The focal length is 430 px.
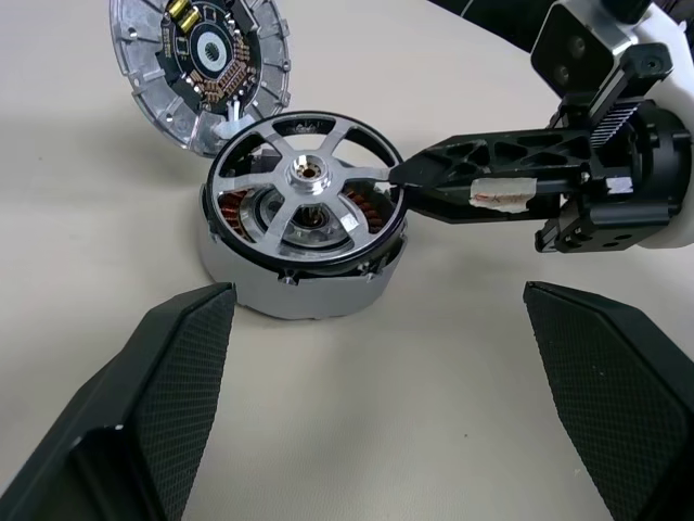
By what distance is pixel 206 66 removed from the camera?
0.620 ft

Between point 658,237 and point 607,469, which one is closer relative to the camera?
point 607,469

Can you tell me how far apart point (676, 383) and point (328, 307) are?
127 millimetres

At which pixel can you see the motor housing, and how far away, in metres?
(290,291), 0.164 metres

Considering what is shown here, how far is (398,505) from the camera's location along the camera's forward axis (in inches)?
5.54

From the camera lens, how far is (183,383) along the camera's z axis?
0.072m

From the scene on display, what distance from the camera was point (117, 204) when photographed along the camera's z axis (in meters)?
0.204

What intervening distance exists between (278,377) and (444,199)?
0.093m

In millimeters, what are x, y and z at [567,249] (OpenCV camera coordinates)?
(93, -6, 178)

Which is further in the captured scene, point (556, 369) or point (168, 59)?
point (168, 59)

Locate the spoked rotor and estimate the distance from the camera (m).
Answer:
(307, 186), 0.171 m

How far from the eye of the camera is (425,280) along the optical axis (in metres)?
0.210

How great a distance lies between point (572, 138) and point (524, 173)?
0.074 feet

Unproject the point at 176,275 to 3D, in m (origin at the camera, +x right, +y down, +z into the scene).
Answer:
(-0.073, 0.005, 0.183)

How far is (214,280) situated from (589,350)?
150 mm

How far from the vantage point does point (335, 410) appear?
0.158 m

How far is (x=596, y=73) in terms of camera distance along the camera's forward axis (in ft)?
0.529

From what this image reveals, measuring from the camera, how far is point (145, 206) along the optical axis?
8.21 inches
